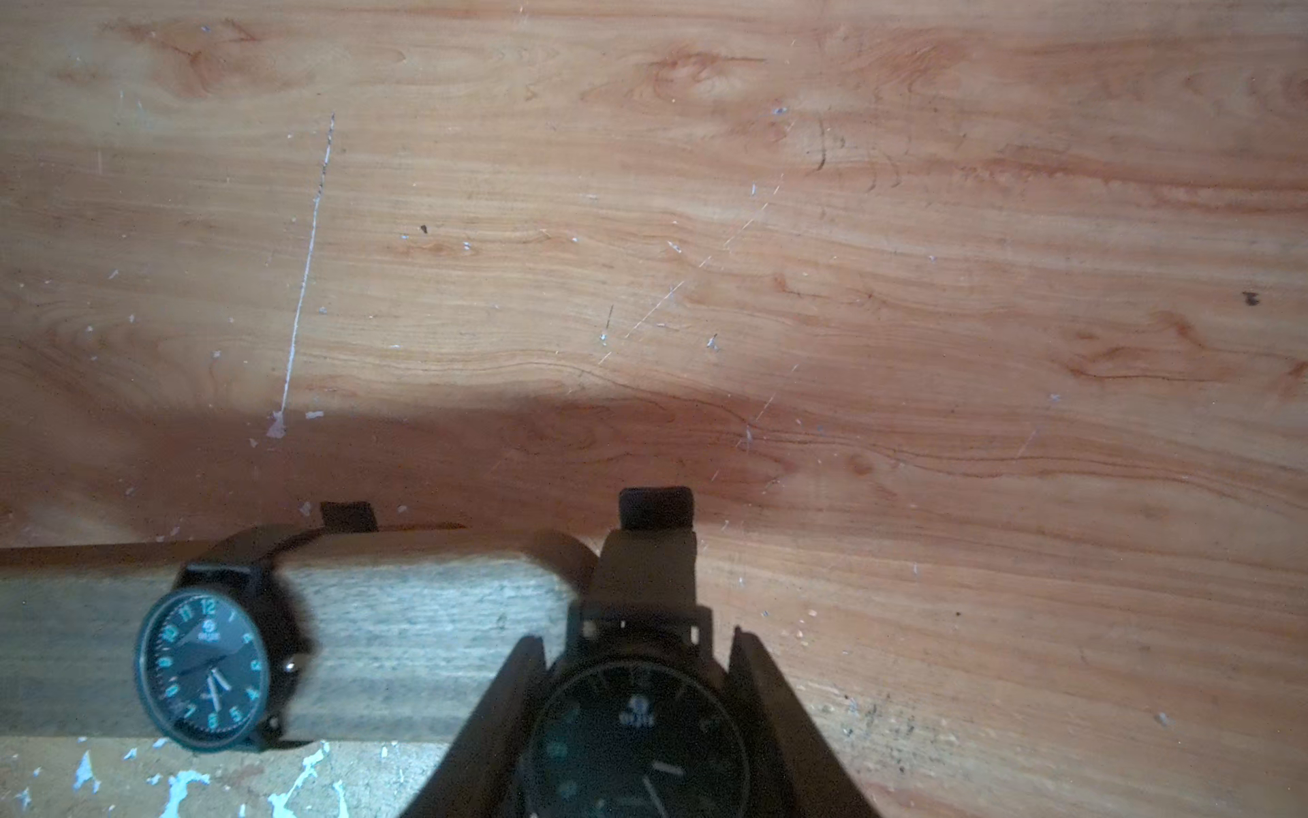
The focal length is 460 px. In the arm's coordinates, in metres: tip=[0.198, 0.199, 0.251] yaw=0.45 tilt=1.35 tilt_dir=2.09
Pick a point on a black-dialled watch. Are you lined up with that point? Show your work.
Black-dialled watch: pixel (220, 643)
Spot straight below the gripper: (643, 660)
Offset right in the picture ≈ -0.115 m
Offset up in the picture ≈ 0.013 m
Picture right, in the arm's axes = (cos(yaw), sin(yaw)) = (cos(0.45), sin(0.45)) = (0.900, 0.435)
Picture up, in the arm's axes = (-sin(yaw), cos(yaw)) = (-0.435, 0.900)
Move = offset right × picture right + offset up × picture up = -0.115 × (0.900, 0.435) + 0.013 × (-0.435, 0.900) = (-0.109, -0.038) m
New position = tip + move = (0.198, 0.199) + (-0.109, -0.038) = (0.089, 0.161) m
Distance to move = √((-0.109)² + (-0.038)²) = 0.115 m
Lined up (within 0.02 m)? 0.115 ≥ 0.02, so no
